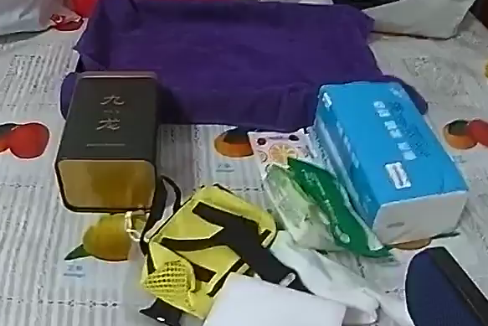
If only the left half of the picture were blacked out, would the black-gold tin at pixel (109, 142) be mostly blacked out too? Yes
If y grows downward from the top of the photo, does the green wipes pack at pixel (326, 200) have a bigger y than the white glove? No
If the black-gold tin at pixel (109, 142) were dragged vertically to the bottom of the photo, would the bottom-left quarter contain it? Yes
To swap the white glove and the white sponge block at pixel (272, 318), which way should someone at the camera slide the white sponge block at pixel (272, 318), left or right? Right
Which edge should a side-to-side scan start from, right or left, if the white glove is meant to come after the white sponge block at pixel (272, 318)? Left
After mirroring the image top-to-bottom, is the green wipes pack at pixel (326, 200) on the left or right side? Right
